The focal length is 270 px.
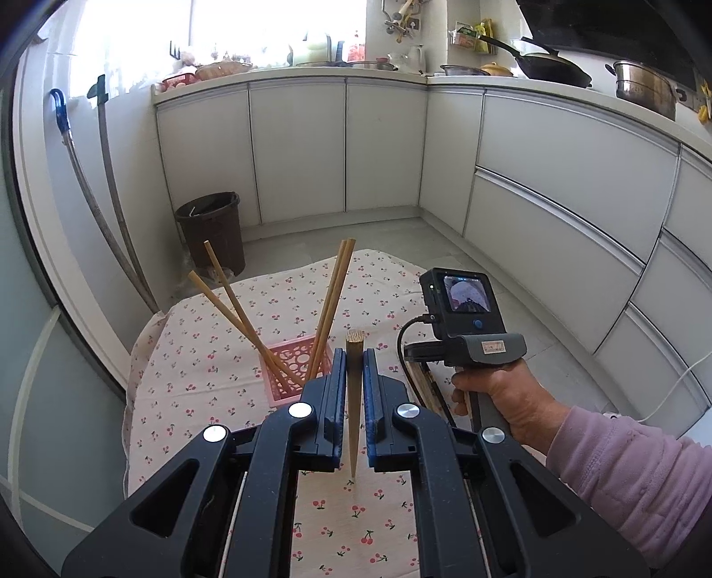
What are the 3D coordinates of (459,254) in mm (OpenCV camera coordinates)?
(458, -160, 1161)

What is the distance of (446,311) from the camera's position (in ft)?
0.833

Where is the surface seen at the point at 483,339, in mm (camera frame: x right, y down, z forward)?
(109, 42, 217)

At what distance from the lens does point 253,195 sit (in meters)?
1.077

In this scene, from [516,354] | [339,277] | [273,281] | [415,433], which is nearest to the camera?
[415,433]

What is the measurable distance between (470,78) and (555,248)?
2.259 feet

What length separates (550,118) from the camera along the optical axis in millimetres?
526

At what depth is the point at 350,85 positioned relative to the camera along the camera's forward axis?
0.915 meters

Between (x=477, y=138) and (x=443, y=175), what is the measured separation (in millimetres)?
284

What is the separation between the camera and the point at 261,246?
46.46 inches

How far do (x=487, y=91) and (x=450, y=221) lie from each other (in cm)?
61.5

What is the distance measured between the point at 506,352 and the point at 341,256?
0.615 ft

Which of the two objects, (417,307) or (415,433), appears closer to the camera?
(415,433)

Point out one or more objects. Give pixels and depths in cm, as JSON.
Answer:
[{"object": "pink perforated basket", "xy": [295, 365], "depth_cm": 31.1}, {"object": "cherry-print tablecloth", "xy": [213, 355], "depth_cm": 38.4}]

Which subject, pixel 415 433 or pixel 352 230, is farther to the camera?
pixel 352 230

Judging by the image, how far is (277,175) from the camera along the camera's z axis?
1064 millimetres

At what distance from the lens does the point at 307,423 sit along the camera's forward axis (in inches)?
2.88

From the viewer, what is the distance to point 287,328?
0.433 m
